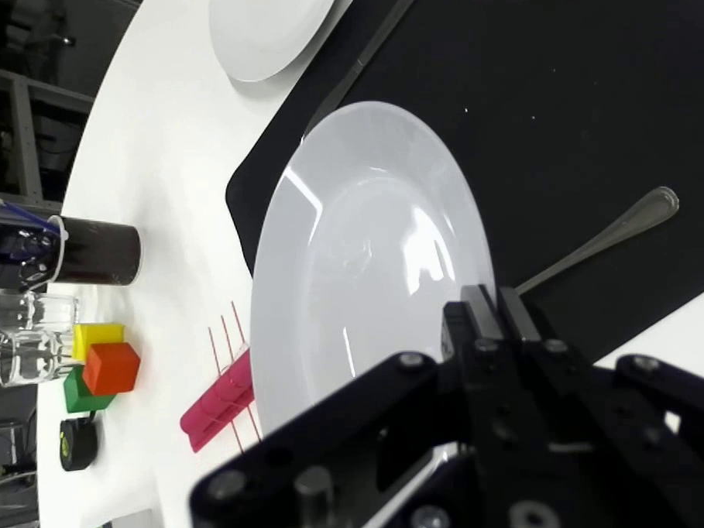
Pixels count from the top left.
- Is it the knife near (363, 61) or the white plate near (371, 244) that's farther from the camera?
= knife
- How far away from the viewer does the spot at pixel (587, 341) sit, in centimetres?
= 30.4
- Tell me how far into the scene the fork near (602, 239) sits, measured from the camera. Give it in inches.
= 11.8
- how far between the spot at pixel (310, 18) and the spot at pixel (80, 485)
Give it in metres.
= 0.756
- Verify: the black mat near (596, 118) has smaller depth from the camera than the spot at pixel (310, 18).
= yes
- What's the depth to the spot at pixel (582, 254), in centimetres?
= 30.7
